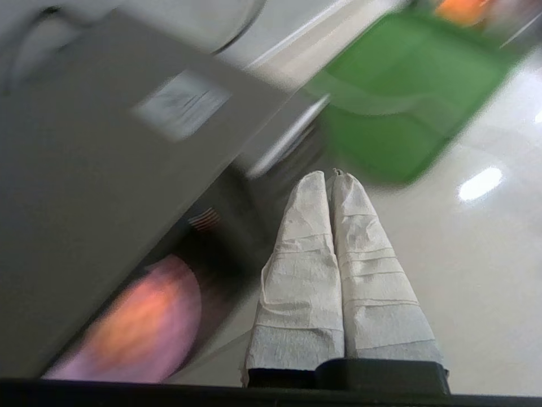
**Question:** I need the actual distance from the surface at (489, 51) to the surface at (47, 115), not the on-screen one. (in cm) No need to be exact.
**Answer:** They're about 72 cm apart.

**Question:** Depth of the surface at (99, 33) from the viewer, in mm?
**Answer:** About 430 mm.

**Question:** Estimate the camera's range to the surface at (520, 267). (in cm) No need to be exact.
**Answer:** Estimated at 48 cm.

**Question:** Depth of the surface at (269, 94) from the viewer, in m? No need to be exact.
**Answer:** The camera is 0.33 m from the surface at (269, 94).

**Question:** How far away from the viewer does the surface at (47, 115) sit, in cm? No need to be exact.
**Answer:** It's about 38 cm away.

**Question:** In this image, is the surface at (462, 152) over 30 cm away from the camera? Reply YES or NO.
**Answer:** YES

